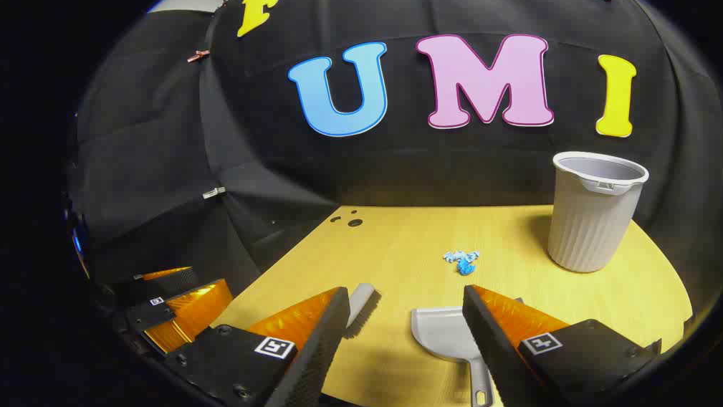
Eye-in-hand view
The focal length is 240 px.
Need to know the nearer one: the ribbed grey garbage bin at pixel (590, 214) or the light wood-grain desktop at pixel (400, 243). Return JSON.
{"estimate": "ribbed grey garbage bin"}

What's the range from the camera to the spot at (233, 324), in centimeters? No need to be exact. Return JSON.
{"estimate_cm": 44}

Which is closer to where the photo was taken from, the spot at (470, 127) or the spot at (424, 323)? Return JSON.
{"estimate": "spot at (424, 323)"}

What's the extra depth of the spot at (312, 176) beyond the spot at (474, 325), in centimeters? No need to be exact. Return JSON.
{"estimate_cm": 81}

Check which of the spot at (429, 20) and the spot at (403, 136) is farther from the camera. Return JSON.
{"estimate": "spot at (403, 136)"}

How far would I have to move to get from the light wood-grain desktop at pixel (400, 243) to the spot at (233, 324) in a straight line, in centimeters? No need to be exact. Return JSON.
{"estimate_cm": 55}

